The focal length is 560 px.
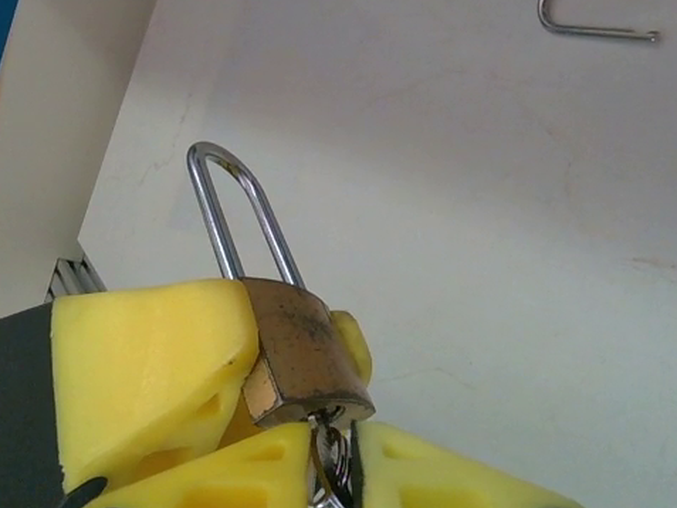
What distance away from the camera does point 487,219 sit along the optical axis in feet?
0.784

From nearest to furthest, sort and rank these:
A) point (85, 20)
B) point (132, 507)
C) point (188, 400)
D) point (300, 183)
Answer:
point (132, 507), point (188, 400), point (300, 183), point (85, 20)

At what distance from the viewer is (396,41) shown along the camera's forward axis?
0.307 meters

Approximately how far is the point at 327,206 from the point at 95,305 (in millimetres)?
230

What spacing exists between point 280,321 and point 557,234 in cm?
14.9

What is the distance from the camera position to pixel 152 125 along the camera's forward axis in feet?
1.864

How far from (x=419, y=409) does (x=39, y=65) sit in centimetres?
62.5

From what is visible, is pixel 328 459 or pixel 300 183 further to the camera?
pixel 300 183

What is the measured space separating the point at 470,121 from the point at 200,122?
0.293m

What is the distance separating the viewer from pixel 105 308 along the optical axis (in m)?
0.098

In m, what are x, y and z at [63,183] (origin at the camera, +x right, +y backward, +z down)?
(-0.349, -0.696, -0.089)

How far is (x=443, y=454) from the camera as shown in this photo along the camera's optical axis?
0.078 meters

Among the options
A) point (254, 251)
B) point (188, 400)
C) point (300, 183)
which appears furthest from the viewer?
point (254, 251)

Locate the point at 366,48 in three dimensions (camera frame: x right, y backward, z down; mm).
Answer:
(17, -326, -120)

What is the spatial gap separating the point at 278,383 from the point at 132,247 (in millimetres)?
491

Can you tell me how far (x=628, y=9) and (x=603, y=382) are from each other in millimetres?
139

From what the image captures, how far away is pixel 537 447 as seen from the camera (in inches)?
7.98

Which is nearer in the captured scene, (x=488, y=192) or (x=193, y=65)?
(x=488, y=192)

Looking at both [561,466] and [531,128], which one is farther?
[531,128]

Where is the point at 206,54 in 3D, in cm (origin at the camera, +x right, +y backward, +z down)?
(-11.9, -50.0, -18.0)

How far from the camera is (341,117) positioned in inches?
12.99

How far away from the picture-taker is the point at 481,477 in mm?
72

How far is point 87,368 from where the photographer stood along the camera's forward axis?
94mm
